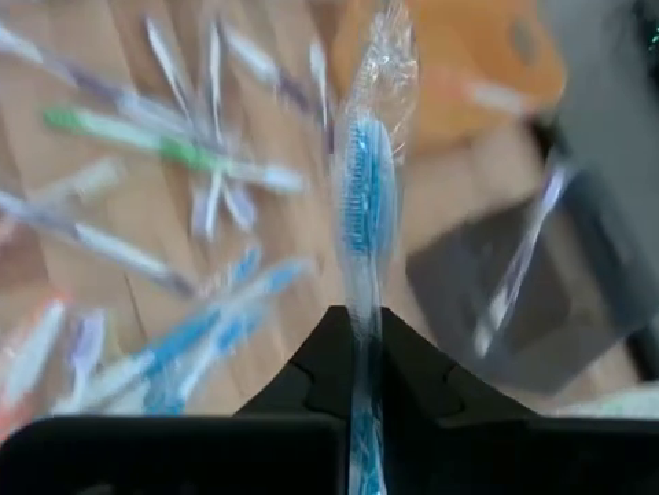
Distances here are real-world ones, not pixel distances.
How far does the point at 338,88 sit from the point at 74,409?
0.322m

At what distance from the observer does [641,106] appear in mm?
2348

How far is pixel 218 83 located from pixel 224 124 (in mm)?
37

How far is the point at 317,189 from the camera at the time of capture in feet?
1.214

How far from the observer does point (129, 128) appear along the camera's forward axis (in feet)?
1.016

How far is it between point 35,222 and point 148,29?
0.571 feet

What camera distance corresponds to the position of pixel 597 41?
7.694ft

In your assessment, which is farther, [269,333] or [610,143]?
[610,143]

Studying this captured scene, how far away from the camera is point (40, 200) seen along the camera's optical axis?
27.7 cm

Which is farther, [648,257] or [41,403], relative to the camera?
[648,257]

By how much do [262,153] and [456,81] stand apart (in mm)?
243

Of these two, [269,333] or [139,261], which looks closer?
[139,261]

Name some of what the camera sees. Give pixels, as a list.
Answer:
- clear plastic wrapper [361, 206]

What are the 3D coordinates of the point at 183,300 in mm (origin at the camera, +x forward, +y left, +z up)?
(300, 99, -36)

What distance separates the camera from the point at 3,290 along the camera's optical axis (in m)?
0.259

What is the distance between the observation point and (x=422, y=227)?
40.6cm

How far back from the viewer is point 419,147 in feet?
1.410

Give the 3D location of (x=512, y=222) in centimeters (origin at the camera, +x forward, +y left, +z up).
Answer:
(43.0, -17.5, 2.4)
